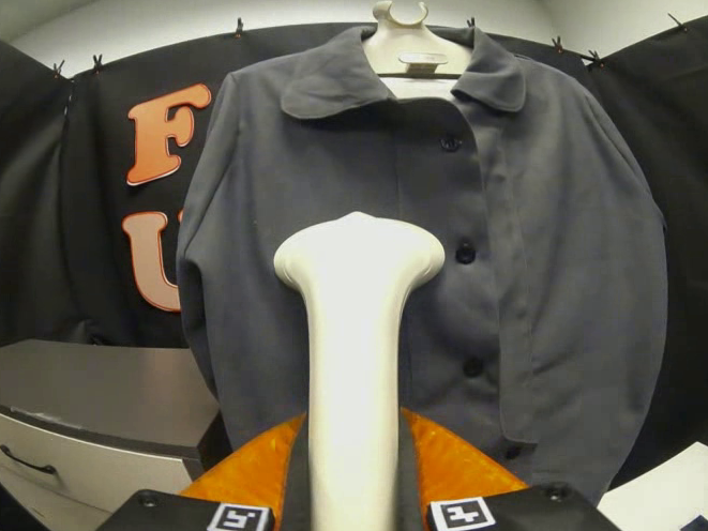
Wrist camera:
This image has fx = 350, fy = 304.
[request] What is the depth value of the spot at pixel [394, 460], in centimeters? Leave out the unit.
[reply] 10.0
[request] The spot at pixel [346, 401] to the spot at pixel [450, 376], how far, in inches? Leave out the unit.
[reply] 6.5
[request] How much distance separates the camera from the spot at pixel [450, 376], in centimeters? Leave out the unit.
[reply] 25.2
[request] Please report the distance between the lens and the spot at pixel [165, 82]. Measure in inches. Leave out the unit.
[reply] 35.3
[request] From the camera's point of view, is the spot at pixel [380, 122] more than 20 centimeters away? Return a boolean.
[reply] true
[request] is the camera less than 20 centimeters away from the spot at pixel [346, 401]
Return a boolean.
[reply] true
